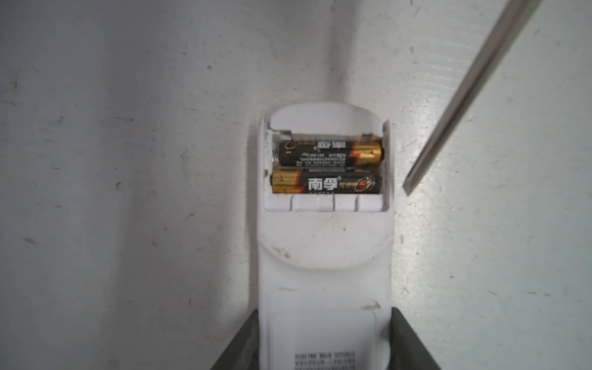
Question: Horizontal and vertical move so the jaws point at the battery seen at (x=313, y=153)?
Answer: 0cm left; 7cm up

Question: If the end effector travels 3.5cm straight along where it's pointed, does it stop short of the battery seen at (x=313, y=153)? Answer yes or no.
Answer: no

